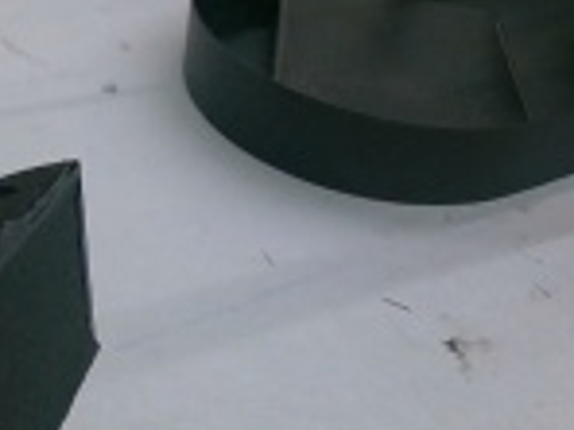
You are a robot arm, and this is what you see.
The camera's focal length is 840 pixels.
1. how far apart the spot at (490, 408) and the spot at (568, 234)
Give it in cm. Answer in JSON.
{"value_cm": 8.7}
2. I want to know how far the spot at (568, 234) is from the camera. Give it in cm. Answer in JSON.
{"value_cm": 27.6}
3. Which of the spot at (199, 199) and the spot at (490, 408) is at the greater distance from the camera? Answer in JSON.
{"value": "spot at (199, 199)"}
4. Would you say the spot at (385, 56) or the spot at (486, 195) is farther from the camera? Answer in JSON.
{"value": "spot at (385, 56)"}
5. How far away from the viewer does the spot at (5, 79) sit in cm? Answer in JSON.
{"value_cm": 30.1}
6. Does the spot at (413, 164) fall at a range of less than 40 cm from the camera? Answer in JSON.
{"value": true}
